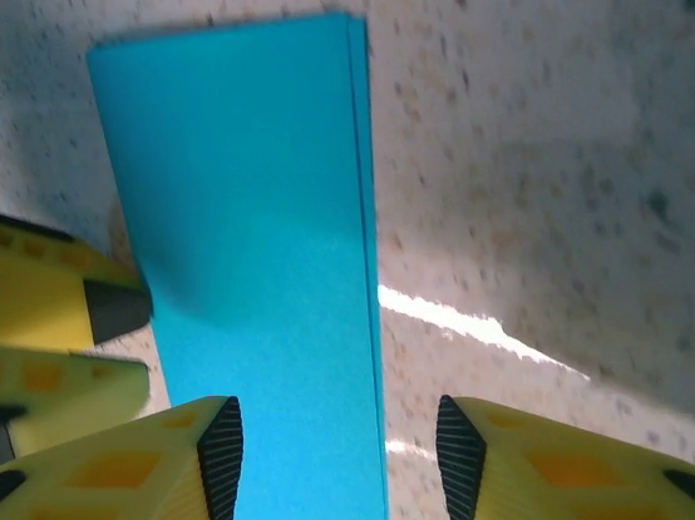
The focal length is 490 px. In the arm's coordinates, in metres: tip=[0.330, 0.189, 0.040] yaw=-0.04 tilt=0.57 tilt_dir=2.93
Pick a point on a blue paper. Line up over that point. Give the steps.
Blue paper: pixel (237, 125)
Going straight down, the gripper lands at: (412, 339)
Gap right in the image ≈ -0.050 m
Gap up in the image ≈ 0.048 m
Image right, in the arm's axes = (cos(yaw), sin(yaw)) = (cos(-0.04), sin(-0.04)) = (0.999, -0.040)
Image up, in the arm's axes = (-sin(yaw), cos(yaw)) = (0.040, 0.999)
Move = gap right * image right + gap up * image up = -0.050 * (0.999, -0.040) + 0.048 * (0.040, 0.999) = (-0.048, 0.050) m
New position = tip + move = (0.330, 0.189) + (-0.048, 0.050) = (0.282, 0.239) m
Distance to move = sqrt((-0.048)^2 + 0.050^2) = 0.069 m
Lined up before moving (within 0.02 m)? 0.069 >= 0.02, so no
